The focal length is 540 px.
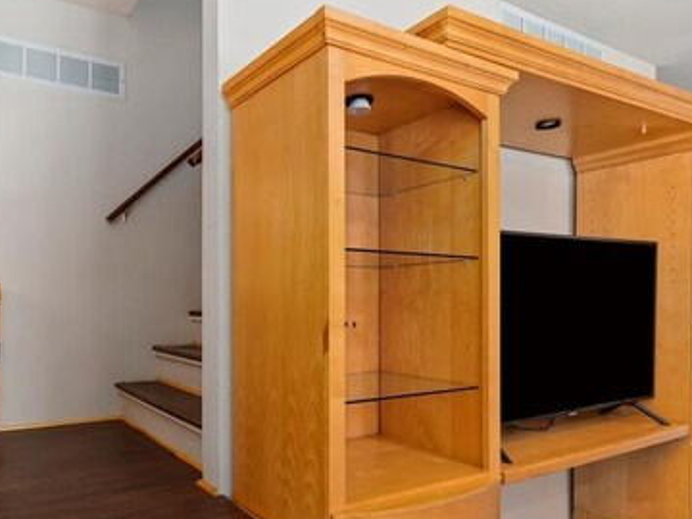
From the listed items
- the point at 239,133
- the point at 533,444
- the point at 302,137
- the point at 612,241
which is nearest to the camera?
the point at 302,137

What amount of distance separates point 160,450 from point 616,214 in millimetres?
2617

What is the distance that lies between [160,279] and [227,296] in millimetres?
1688

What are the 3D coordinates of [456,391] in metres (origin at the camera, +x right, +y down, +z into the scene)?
(0.36, 0.46, 1.92)

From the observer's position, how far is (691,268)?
2877 mm

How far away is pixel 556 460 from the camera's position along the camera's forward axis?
2129mm

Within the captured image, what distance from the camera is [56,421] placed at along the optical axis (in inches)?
114

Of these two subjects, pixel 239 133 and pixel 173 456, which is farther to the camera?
pixel 173 456

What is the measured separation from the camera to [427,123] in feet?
6.89

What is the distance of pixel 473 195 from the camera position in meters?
1.92

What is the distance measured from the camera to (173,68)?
3629mm

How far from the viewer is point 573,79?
226cm

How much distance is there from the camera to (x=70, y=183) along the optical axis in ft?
10.2

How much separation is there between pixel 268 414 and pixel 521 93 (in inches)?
62.2

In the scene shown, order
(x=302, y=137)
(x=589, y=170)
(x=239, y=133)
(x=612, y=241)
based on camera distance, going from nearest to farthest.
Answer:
1. (x=302, y=137)
2. (x=239, y=133)
3. (x=612, y=241)
4. (x=589, y=170)

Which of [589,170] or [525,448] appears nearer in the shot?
[525,448]

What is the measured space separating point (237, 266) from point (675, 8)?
2676 millimetres

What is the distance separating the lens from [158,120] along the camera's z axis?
11.6 feet

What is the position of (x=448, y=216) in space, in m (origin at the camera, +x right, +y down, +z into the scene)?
(0.34, -0.14, 2.01)

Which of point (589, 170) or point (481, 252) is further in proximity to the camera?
point (589, 170)

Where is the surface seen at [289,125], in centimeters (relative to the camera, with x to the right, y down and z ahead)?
(-18, -40, 167)

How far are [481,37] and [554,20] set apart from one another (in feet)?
4.95

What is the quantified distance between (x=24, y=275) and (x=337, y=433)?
7.74ft
